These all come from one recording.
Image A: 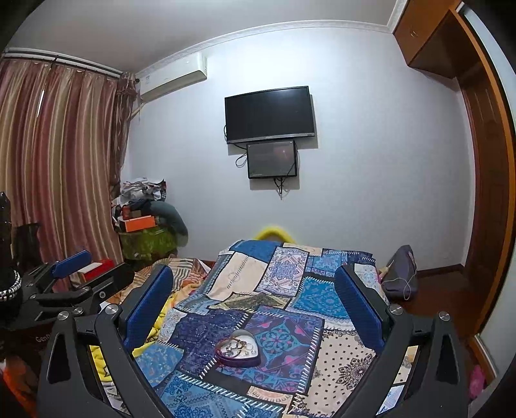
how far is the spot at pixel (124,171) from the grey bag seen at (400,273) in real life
301 cm
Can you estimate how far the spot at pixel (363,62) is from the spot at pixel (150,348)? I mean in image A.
233 cm
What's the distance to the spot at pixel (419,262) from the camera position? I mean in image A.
135 cm
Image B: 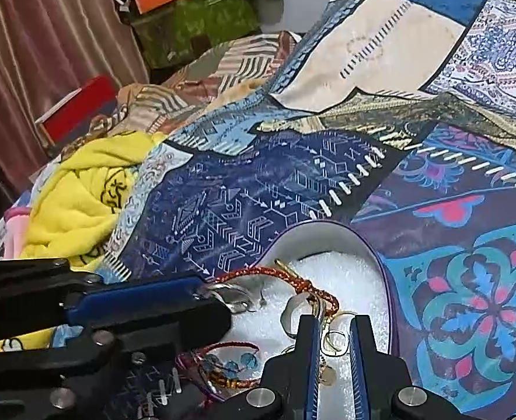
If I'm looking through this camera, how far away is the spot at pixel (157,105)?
85 cm
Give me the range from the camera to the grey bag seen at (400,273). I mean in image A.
118 cm
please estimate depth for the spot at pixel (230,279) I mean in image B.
17 cm
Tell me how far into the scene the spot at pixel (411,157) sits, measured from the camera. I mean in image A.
124 cm
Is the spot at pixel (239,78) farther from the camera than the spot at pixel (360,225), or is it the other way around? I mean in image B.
the spot at pixel (239,78)
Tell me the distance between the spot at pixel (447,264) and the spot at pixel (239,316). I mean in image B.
11 cm
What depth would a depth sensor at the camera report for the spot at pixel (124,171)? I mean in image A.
205 cm
